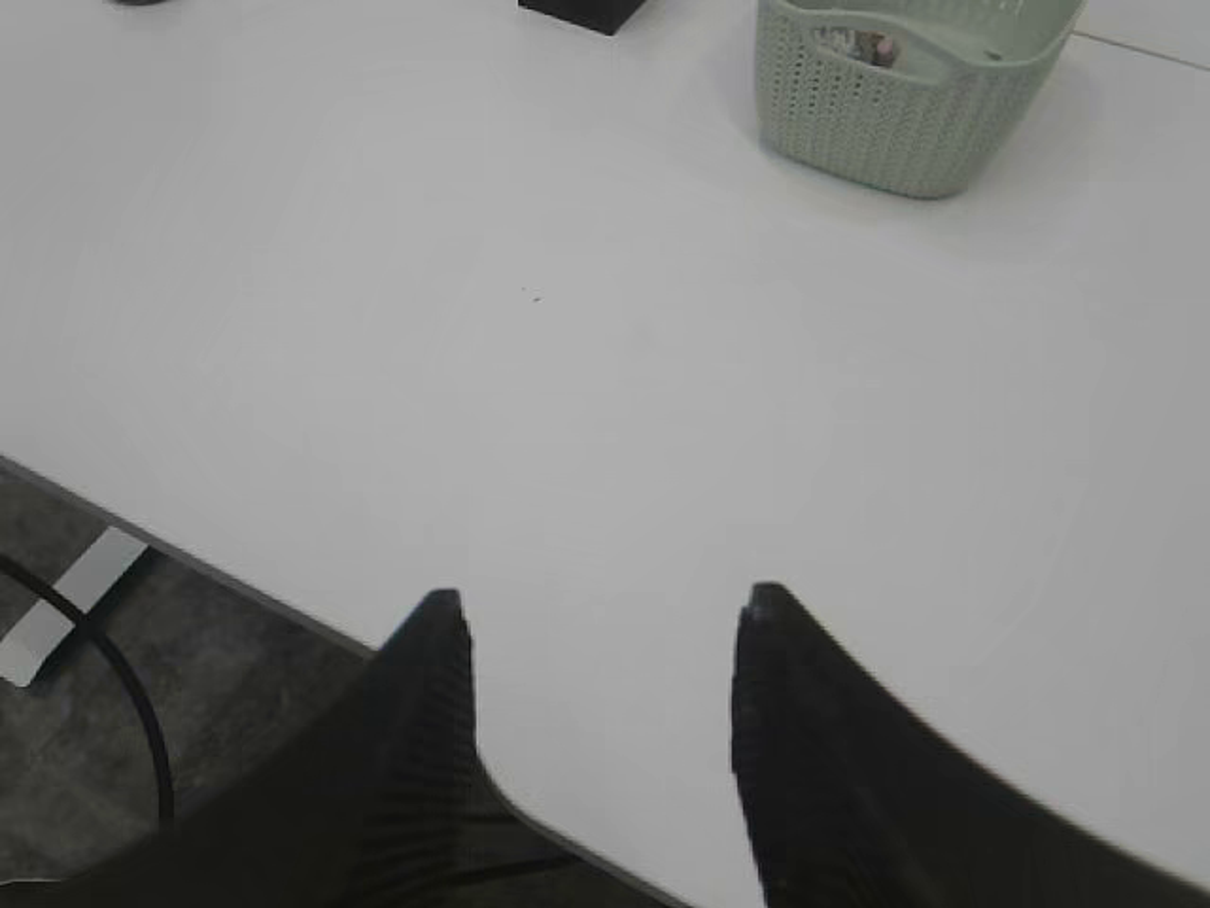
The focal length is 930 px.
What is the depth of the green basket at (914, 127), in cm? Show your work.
Actual span ≈ 13.5 cm
Edge pixels: (759, 99), (1031, 99)
Apparent span = 1031 − 759 = 272 px
Distance from the camera = focal length × actual span / apparent span = 930 × 13.5 / 272 = 46.2 cm
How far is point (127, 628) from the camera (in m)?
1.145
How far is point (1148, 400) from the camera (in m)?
0.432
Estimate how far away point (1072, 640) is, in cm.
35.8
